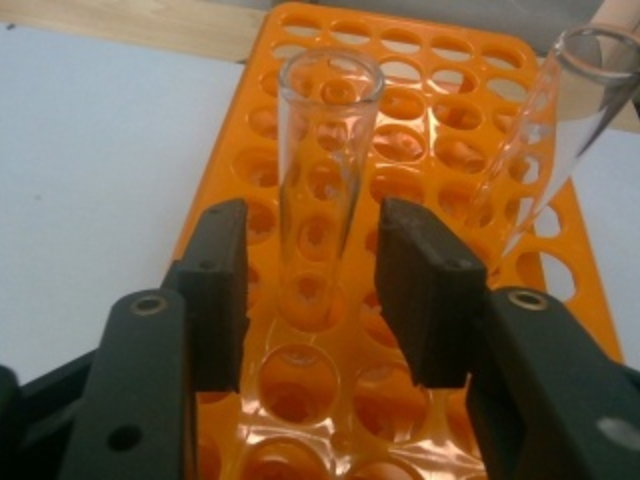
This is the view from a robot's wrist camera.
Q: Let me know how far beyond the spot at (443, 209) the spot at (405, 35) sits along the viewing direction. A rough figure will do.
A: 6 cm.
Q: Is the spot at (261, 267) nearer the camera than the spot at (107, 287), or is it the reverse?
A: The spot at (261, 267).
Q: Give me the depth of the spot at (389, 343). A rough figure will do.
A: 11 cm.
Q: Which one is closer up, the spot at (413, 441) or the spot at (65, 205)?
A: The spot at (413, 441).
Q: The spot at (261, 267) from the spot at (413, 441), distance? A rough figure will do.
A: 6 cm.
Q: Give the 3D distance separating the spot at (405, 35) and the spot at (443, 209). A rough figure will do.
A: 10 cm.
